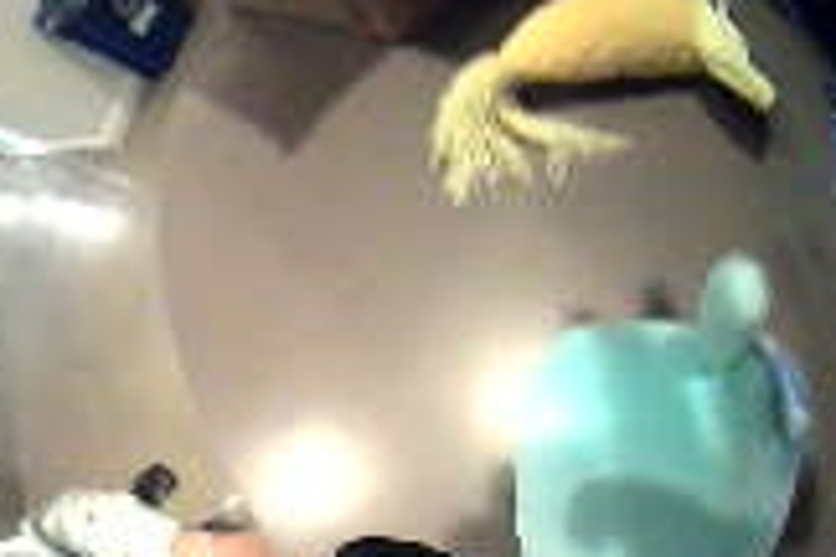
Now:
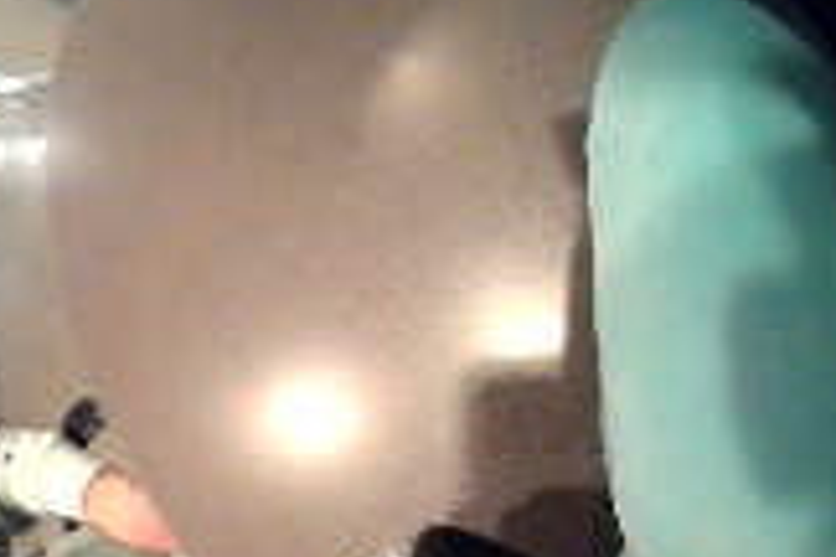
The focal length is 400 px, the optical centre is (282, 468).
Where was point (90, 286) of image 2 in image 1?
[220, 399]
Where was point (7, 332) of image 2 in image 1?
[27, 389]
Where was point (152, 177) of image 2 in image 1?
[277, 336]
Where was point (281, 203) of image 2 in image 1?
[375, 378]
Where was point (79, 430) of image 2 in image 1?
[152, 492]
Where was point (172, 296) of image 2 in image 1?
[298, 420]
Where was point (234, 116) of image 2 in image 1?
[341, 311]
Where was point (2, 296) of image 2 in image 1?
[22, 354]
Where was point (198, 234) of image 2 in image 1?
[318, 385]
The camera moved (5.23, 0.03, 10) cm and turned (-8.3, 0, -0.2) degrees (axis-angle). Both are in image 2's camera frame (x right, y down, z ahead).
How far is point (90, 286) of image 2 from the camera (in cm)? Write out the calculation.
Match in image 1: (220, 399)
Lens distortion: too large to triangulate
Depth by eye ≈ 18.0 cm
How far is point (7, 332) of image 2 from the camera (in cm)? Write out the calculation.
Match in image 1: (27, 389)
Lens distortion: too large to triangulate
Depth by eye ≈ 216.5 cm
